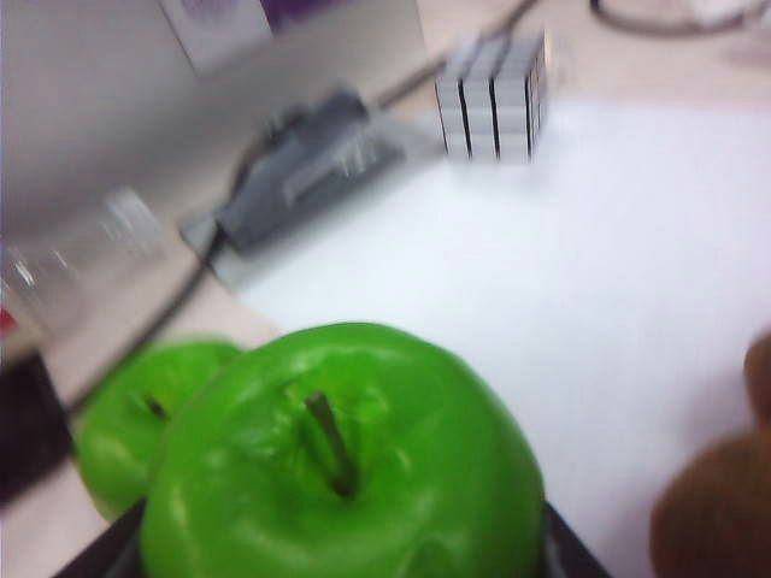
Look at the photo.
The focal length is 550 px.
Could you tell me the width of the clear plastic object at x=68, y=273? 5.5 cm
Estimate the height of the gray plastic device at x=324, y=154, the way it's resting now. 5.6 cm
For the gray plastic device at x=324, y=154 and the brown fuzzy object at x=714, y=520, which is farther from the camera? the gray plastic device
